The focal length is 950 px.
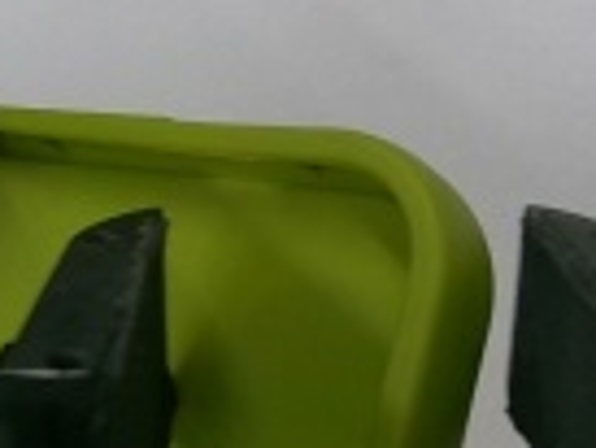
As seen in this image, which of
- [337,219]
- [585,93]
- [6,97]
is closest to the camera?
[337,219]

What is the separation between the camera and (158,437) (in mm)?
101

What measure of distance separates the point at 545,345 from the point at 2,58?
11.78 inches

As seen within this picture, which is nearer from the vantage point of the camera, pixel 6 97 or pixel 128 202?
pixel 128 202

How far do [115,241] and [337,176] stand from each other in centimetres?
2.3

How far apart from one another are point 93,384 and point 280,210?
0.041 metres

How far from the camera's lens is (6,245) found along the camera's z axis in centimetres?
13.5

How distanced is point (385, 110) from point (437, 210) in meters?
0.191

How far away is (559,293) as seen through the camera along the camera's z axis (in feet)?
0.289

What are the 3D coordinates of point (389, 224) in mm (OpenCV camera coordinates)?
(9, 0, 95)

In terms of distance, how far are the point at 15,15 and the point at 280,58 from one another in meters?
0.125

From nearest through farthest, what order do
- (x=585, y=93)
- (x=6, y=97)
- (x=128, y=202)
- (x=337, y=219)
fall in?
(x=337, y=219) → (x=128, y=202) → (x=585, y=93) → (x=6, y=97)

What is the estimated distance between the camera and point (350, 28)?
295 mm

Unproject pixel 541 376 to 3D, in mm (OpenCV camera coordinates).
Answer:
(24, 15, 93)

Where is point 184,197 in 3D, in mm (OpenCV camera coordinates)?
(-14, -3, 114)

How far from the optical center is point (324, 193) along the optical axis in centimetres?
10.0

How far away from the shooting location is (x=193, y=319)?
0.359ft

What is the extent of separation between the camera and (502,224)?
0.781 ft

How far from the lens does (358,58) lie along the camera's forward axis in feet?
0.942

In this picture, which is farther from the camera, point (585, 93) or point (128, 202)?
point (585, 93)

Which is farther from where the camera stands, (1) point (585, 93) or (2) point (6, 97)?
(2) point (6, 97)

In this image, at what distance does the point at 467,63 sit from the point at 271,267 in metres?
0.182

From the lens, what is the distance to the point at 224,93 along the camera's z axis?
298 millimetres
